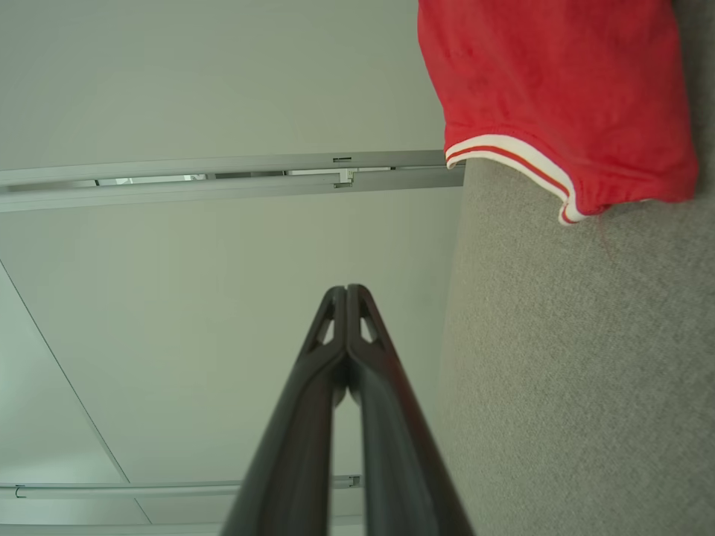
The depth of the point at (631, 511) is 0.157 m.
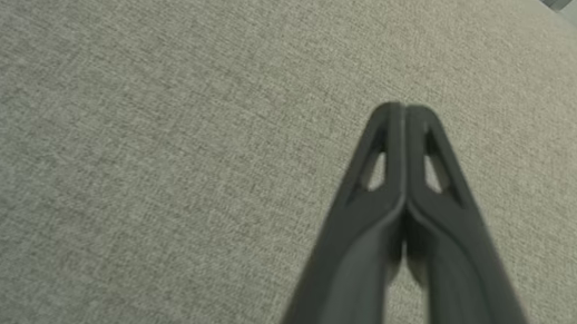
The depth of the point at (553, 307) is 0.225 m.
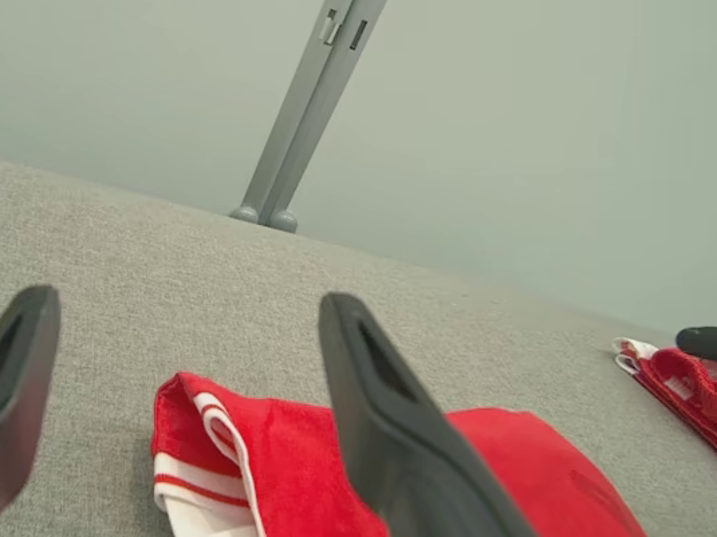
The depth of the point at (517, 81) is 0.911 m.
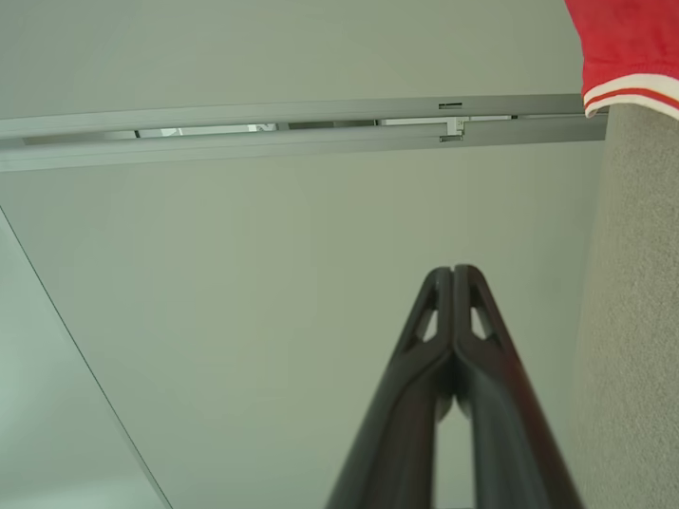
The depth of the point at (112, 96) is 0.612 m.
